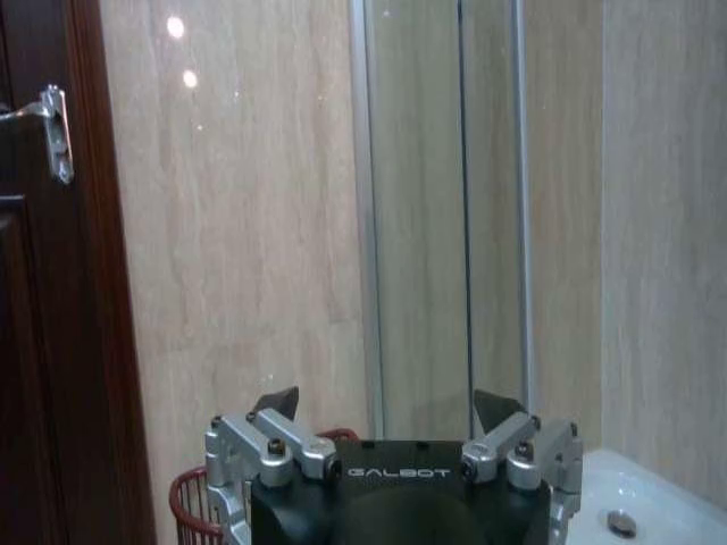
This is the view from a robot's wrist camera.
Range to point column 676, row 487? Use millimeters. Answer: 1053 millimeters.
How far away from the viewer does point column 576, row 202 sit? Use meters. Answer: 1.17 meters.
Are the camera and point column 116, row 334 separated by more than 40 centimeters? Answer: Yep.
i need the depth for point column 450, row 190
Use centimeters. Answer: 60 centimeters.
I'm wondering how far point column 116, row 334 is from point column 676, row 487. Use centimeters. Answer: 148 centimeters.
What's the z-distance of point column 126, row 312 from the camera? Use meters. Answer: 0.73 meters.
